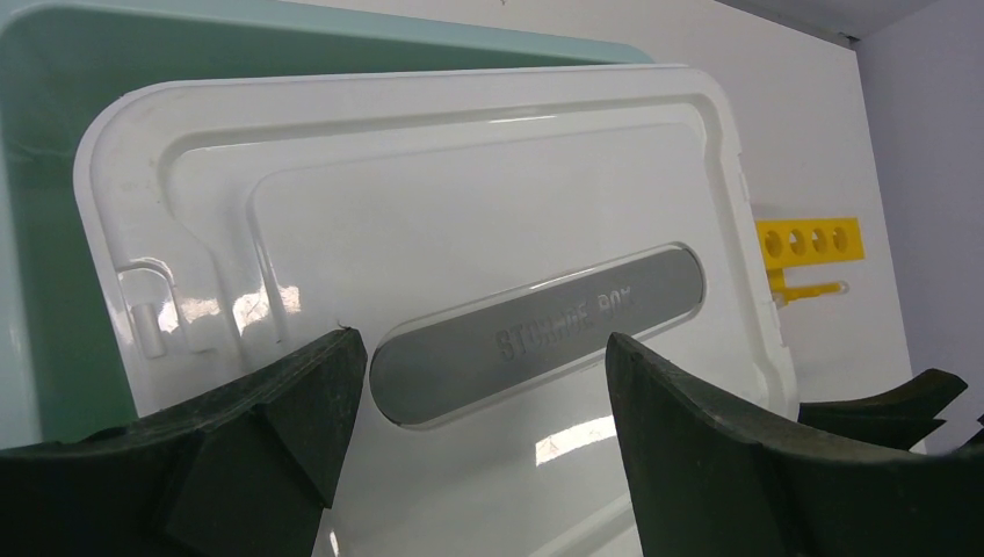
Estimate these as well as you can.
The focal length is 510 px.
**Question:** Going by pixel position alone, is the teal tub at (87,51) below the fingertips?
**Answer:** Nope

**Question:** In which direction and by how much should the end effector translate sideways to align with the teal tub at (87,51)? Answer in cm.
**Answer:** 13.0 cm left

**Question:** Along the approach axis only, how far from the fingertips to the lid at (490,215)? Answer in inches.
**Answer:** ~2.5 in

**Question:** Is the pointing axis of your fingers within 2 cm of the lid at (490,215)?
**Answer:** Yep

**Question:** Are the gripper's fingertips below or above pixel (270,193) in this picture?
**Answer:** Below

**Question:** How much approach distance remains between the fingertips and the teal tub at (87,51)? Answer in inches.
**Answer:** ~3.1 in

